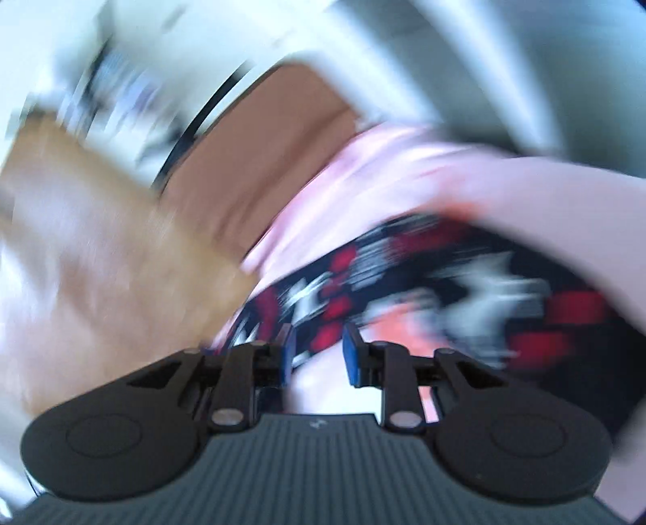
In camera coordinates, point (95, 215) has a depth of 15 inches.
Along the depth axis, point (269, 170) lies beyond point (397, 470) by 16 inches.
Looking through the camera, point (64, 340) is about 16 inches away.
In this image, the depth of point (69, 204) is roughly 14 inches.
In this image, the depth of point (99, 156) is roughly 14 inches.
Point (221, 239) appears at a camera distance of 18 inches.
